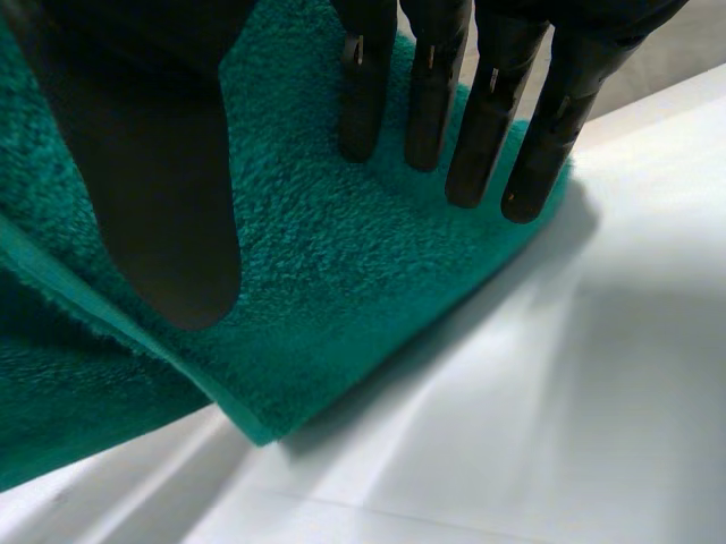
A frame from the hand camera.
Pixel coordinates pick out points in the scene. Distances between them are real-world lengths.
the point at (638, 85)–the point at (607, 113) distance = 1.6 inches
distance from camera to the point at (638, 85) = 19.6 inches
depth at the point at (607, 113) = 20.1 inches
